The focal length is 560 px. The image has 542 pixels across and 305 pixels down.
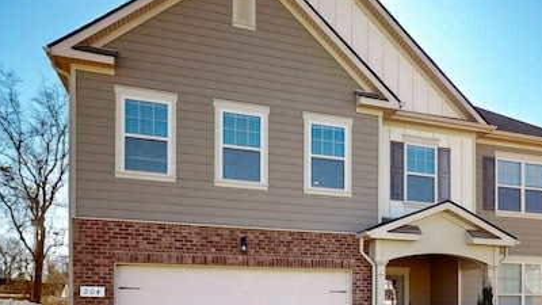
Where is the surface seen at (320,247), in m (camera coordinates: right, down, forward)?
(1.07, 2.05, 12.03)

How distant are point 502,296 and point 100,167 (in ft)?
34.5

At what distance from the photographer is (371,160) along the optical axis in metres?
12.7

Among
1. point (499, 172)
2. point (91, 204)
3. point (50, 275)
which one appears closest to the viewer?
point (91, 204)

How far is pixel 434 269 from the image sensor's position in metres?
15.0

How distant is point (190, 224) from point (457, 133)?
24.5 ft

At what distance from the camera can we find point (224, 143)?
451 inches

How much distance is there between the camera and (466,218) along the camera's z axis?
1287cm

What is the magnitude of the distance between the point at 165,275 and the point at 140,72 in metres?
4.04

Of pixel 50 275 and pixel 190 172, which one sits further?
pixel 50 275

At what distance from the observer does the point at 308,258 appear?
39.0ft

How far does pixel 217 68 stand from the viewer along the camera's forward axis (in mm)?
11502

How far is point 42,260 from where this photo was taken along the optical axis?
2760 cm

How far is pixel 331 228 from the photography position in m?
12.2

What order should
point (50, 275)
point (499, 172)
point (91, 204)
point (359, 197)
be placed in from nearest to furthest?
point (91, 204)
point (359, 197)
point (499, 172)
point (50, 275)

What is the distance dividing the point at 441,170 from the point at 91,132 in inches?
336

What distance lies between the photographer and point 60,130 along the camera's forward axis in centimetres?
2816

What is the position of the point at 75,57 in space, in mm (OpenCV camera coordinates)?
(-3668, -1779, 10386)

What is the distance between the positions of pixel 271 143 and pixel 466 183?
5.71 metres

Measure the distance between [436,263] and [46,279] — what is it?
2295 centimetres

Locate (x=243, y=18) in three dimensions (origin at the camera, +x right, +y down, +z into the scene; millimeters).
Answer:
(-595, -2876, 11879)

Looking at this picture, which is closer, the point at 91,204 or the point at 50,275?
the point at 91,204
